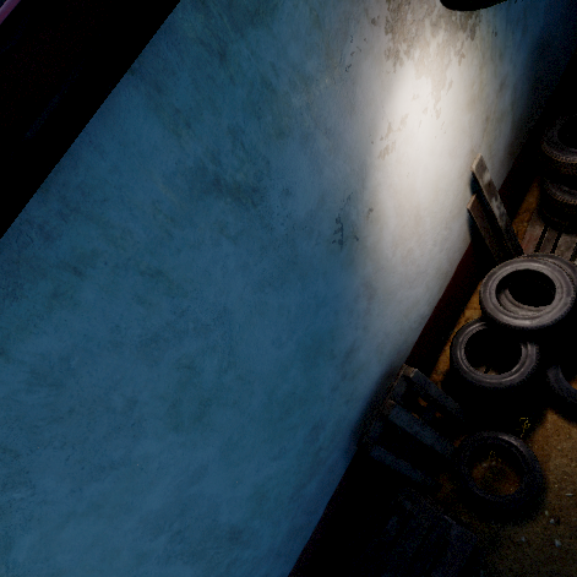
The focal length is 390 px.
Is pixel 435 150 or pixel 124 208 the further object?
pixel 435 150

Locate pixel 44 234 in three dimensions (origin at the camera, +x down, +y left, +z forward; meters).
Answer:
(-0.16, 0.74, 1.17)

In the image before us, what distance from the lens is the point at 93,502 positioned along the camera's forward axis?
1561mm

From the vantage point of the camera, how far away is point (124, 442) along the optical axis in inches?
62.6

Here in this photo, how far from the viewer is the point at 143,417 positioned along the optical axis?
1.63 metres

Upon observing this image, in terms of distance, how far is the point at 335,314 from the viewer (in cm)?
249

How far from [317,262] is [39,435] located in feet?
4.96

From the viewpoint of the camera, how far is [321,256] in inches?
87.2

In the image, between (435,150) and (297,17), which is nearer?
(297,17)

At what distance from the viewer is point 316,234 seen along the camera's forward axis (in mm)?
2126

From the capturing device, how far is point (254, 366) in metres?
2.06

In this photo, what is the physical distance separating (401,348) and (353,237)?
148 cm

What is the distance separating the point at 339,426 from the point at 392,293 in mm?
1115

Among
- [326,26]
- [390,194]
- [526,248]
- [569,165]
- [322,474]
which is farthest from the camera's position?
[526,248]

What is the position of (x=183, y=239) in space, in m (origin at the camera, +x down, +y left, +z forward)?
(-0.19, 0.41, 1.53)

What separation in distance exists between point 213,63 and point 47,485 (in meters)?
1.65

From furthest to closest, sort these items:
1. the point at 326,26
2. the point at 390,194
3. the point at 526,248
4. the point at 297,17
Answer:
the point at 526,248 → the point at 390,194 → the point at 326,26 → the point at 297,17

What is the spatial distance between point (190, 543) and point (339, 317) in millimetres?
1581

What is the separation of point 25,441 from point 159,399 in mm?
511

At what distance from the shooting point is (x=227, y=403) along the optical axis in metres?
1.99

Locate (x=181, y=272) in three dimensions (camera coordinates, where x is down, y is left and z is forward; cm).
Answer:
(-6, 43, 157)

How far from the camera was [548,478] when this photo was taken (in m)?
3.39
